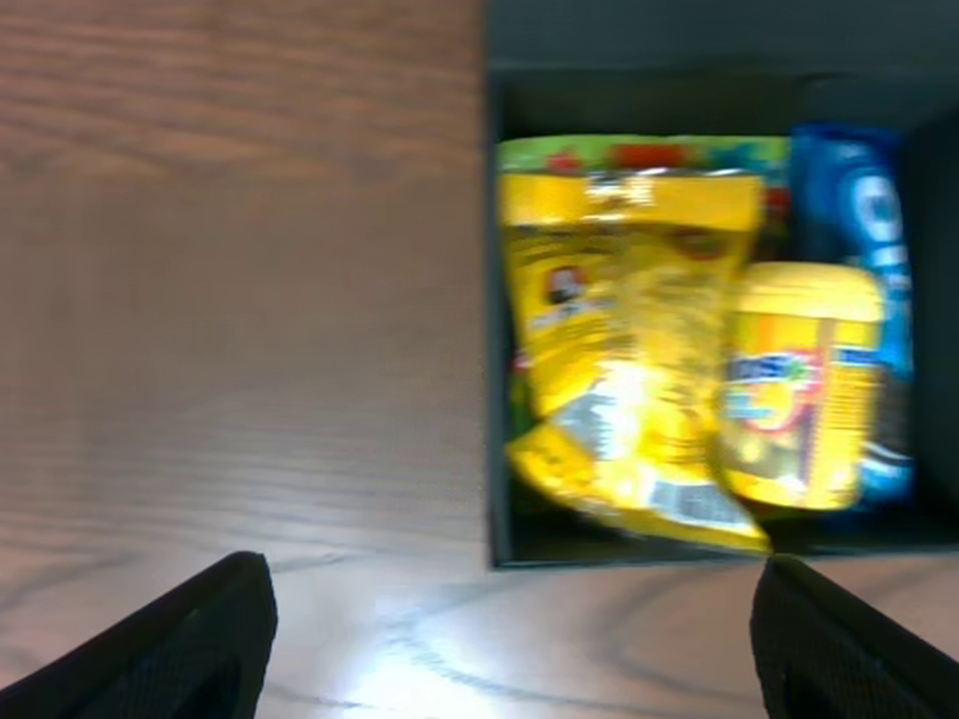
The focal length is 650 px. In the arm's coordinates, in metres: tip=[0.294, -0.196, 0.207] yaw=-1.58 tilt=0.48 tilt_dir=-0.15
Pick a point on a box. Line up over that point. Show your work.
Box: at (604, 66)
Going straight down, the gripper lands at: (472, 439)
Error right in the image ~ 0.044 m
Error up in the image ~ 0.141 m
Image right, in the arm's axes = (cos(yaw), sin(yaw)) = (cos(-1.58), sin(-1.58)) = (-0.009, -1.000)
Image up, in the arm's axes = (-sin(yaw), cos(yaw)) = (1.000, -0.009)
Move = error right * image right + error up * image up = 0.044 * (-0.009, -1.000) + 0.141 * (1.000, -0.009) = (0.141, -0.045) m
New position = tip + move = (0.294, -0.196) + (0.141, -0.045) = (0.435, -0.241) m
Distance to move = sqrt(0.141**2 + (-0.045)**2) = 0.148 m
Lined up before moving (within 0.02 m)? 0.148 >= 0.02, so no
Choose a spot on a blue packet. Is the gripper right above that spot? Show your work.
Blue packet: at (838, 170)
Going straight down, the gripper lands at: (472, 439)
Error right in the image ~ 0.157 m
Error up in the image ~ 0.120 m
Image right, in the arm's axes = (cos(yaw), sin(yaw)) = (cos(-1.58), sin(-1.58)) = (-0.009, -1.000)
Image up, in the arm's axes = (-sin(yaw), cos(yaw)) = (1.000, -0.009)
Move = error right * image right + error up * image up = 0.157 * (-0.009, -1.000) + 0.120 * (1.000, -0.009) = (0.119, -0.158) m
New position = tip + move = (0.294, -0.196) + (0.119, -0.158) = (0.413, -0.354) m
Distance to move = sqrt(0.119**2 + (-0.158)**2) = 0.198 m
Lined up (within 0.02 m)? 0.198 >= 0.02, so no
